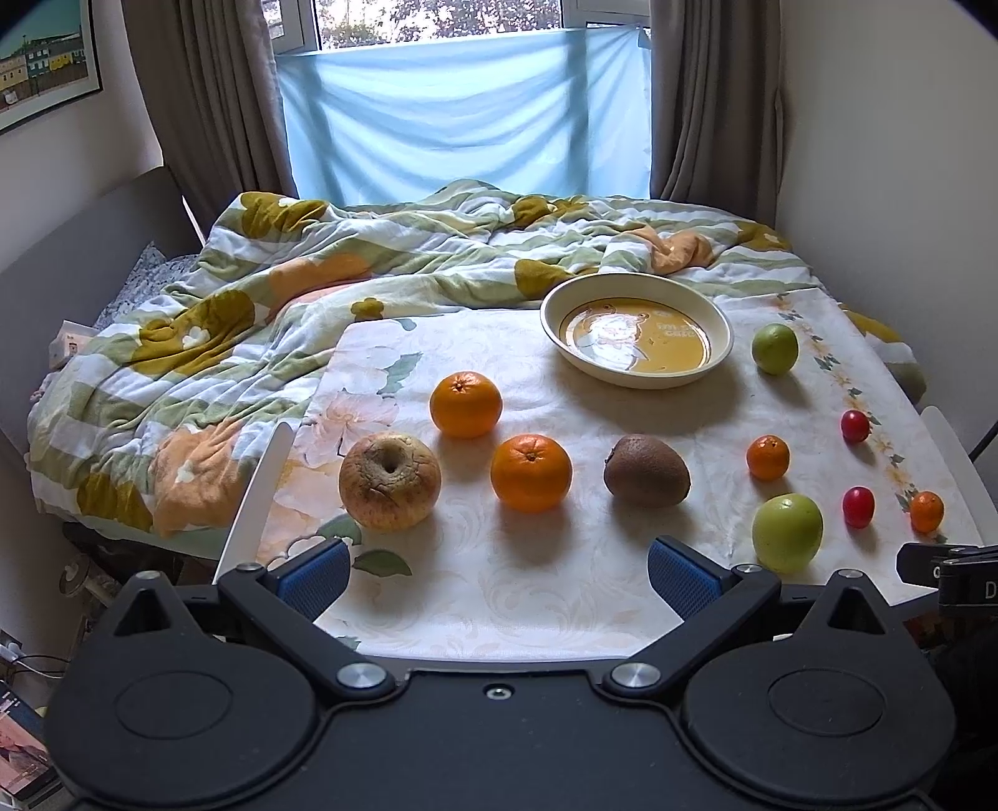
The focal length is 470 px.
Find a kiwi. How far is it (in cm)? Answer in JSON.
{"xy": [646, 470], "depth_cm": 30.1}
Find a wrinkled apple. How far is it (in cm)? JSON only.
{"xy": [390, 481], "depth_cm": 28.6}
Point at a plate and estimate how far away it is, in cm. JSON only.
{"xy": [635, 337], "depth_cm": 45.4}
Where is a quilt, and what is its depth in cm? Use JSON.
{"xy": [261, 324], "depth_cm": 90.7}
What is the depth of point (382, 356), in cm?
47.0
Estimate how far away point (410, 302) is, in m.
0.84
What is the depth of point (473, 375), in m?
0.36
